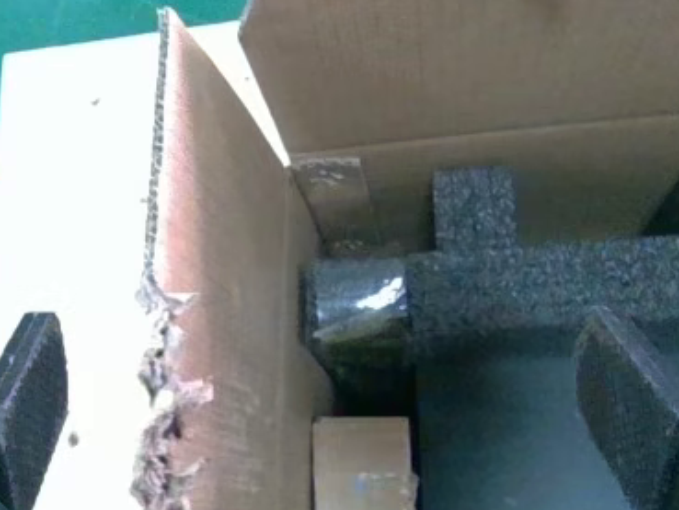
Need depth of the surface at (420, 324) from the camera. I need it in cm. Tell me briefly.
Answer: The camera sees the surface at (420, 324) at a depth of 40.2 cm.
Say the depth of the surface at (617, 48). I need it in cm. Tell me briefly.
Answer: The depth of the surface at (617, 48) is 35.7 cm.
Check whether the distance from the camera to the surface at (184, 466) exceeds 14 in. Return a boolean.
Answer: false
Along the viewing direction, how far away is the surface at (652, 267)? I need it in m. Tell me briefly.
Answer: In this image, the depth of the surface at (652, 267) is roughly 0.397 m.
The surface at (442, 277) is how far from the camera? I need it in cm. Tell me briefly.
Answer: Seen from the camera, the surface at (442, 277) lies at a depth of 40.5 cm.
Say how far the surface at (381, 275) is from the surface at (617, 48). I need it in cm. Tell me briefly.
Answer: As the crow flies, the surface at (381, 275) to the surface at (617, 48) is 14.8 cm.
